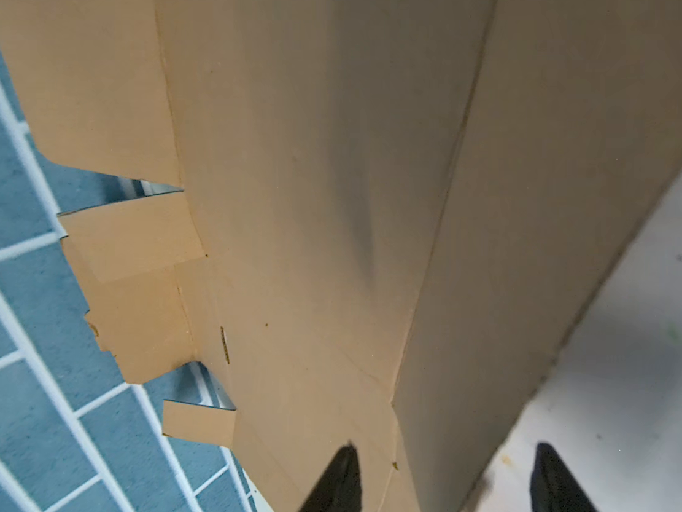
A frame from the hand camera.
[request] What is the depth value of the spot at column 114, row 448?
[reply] 39.6 cm
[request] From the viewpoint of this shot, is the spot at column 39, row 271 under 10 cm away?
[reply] no
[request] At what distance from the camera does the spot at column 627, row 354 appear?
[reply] 7.7 cm
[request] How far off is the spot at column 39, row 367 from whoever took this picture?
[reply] 33.9 cm
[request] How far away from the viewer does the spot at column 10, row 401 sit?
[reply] 33.6 cm
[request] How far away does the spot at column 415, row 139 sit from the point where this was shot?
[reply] 9.4 cm
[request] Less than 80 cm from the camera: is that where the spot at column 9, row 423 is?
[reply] yes
